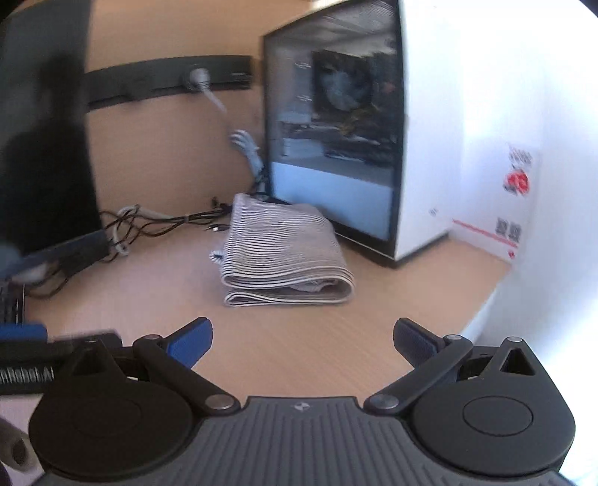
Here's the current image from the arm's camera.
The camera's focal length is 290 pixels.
Operator: How much is the width of the striped cloth? Round it.
Robot: Approx. 6 inches
Operator: How much distance separates the camera from the computer case located at column 364, row 112? Round it.
Robot: Approx. 15 inches
